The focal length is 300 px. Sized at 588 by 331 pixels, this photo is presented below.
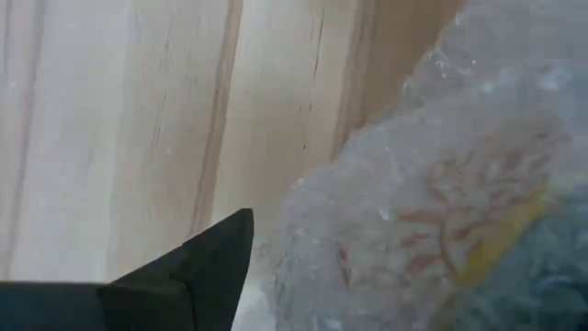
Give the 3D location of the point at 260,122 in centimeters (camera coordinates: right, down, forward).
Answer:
(-1.5, -2.0, 13.3)

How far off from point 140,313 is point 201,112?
0.10 meters

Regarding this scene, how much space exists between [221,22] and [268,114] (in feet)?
0.14

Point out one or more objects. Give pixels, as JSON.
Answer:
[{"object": "wrapped wall", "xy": [303, 230]}]

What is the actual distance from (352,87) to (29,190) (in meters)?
0.15

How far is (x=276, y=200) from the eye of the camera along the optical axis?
0.13m

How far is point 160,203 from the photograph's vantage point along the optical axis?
0.441 ft

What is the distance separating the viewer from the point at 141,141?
129mm

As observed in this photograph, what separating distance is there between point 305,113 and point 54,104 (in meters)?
0.11

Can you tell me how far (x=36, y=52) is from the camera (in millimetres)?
119

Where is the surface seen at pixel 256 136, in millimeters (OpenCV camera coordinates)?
(-17, -14, 134)

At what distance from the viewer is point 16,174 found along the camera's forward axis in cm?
12.6

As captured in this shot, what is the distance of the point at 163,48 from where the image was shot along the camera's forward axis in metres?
0.12

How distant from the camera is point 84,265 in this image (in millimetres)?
135

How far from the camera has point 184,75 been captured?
0.415ft
